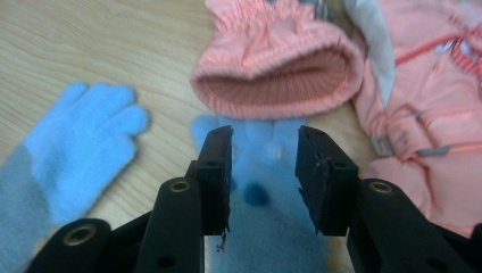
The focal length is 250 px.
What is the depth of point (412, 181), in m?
0.112
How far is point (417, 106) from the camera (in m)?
0.124
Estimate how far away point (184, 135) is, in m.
0.165
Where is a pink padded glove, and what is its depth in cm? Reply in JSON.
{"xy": [279, 69], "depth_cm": 13.8}
